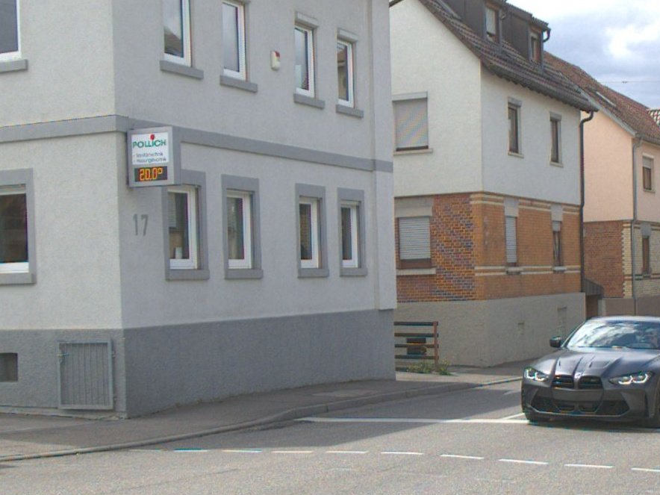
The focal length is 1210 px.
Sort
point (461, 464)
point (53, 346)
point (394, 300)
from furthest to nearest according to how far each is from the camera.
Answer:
point (394, 300), point (53, 346), point (461, 464)

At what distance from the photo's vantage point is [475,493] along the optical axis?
389 inches

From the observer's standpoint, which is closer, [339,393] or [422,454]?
[422,454]

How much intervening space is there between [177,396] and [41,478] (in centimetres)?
680

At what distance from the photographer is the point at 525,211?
33.8m

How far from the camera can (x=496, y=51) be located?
1290 inches

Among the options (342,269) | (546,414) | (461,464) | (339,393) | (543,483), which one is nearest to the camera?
(543,483)

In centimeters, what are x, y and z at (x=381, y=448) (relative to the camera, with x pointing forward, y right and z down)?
(1362, 58, 218)

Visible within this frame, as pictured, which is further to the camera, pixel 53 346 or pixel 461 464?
pixel 53 346

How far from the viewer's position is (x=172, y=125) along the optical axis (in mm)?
19118

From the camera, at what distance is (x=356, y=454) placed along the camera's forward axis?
1291 centimetres

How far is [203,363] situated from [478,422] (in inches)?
199

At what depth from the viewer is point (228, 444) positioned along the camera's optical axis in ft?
49.5

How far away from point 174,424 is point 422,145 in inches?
631

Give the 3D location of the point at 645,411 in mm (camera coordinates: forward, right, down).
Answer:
(15230, 4061, 2001)

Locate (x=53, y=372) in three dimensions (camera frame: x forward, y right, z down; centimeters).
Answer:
(1847, -418, 181)

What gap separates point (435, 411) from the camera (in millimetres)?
18700

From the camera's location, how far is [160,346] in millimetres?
18481

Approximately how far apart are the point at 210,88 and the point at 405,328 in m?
13.2

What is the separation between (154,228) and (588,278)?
29183 mm

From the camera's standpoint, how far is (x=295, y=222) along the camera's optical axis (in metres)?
22.4

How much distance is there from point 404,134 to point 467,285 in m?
4.22

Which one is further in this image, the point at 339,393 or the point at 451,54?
the point at 451,54
